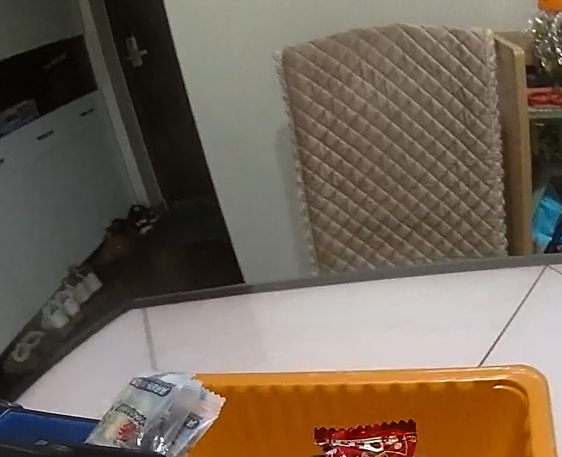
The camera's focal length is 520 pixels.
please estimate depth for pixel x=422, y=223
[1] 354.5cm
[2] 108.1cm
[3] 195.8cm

[2]

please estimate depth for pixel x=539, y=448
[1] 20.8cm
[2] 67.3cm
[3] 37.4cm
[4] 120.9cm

[1]

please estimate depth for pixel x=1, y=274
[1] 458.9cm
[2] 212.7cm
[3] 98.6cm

[2]

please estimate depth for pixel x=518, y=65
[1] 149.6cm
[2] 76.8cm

[2]

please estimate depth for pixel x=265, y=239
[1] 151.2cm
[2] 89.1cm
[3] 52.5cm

[1]

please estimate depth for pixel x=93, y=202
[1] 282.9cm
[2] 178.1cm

[1]

